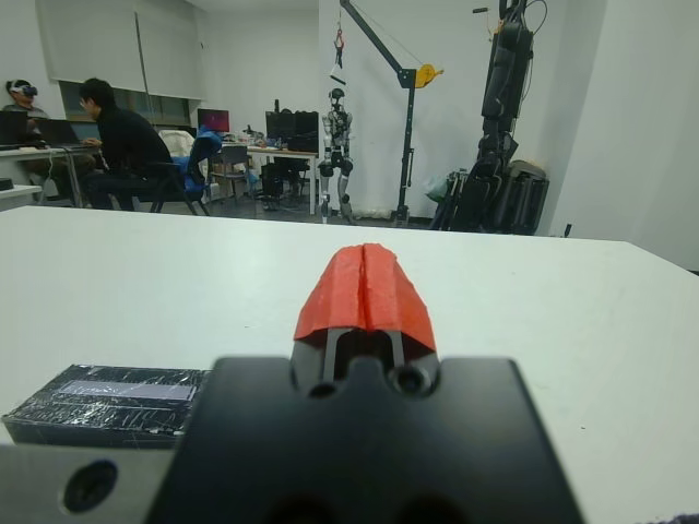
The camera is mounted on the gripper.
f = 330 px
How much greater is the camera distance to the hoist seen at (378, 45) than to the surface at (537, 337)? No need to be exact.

Roughly 2.2 metres

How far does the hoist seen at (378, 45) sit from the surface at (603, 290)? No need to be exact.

Roughly 2.8 metres

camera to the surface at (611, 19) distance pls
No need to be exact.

Roughly 2.0 metres

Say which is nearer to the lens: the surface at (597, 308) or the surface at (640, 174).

The surface at (597, 308)

